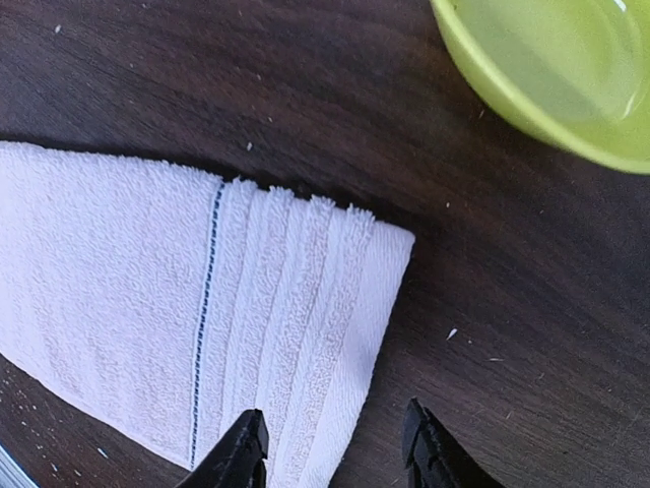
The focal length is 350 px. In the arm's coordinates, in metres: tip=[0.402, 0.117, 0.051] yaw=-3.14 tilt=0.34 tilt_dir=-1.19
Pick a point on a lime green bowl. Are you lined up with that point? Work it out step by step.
Lime green bowl: pixel (561, 66)
Going straight down, the gripper lands at: (347, 372)
Offset right in the image: about 0.082 m
Offset up in the image: about 0.116 m
Image right, in the arm's axes = (cos(yaw), sin(yaw)) = (cos(-3.14), sin(-3.14)) = (-1.000, -0.002)
Image up, in the arm's axes = (-sin(yaw), cos(yaw)) = (0.002, -1.000)
Move = offset right * image right + offset up * image up = 0.082 * (-1.000, -0.002) + 0.116 * (0.002, -1.000) = (-0.082, -0.116) m
Target = tip + move = (0.402, 0.117) + (-0.082, -0.116) = (0.320, 0.001) m
Distance to move = sqrt((-0.082)^2 + (-0.116)^2) = 0.142 m
Lined up (within 0.02 m)? 0.142 >= 0.02, so no
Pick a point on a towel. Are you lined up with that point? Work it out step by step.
Towel: pixel (177, 299)
Going straight down, the gripper lands at: (347, 372)
Offset right in the image: about -0.073 m
Offset up in the image: about 0.027 m
Image right, in the arm's axes = (cos(yaw), sin(yaw)) = (cos(-3.14), sin(-3.14)) = (-1.000, -0.002)
Image up, in the arm's axes = (-sin(yaw), cos(yaw)) = (0.002, -1.000)
Move = offset right * image right + offset up * image up = -0.073 * (-1.000, -0.002) + 0.027 * (0.002, -1.000) = (0.073, -0.027) m
Target = tip + move = (0.402, 0.117) + (0.073, -0.027) = (0.475, 0.090) m
Distance to move = sqrt(0.073^2 + (-0.027)^2) = 0.078 m
Lined up (within 0.02 m)? 0.078 >= 0.02, so no
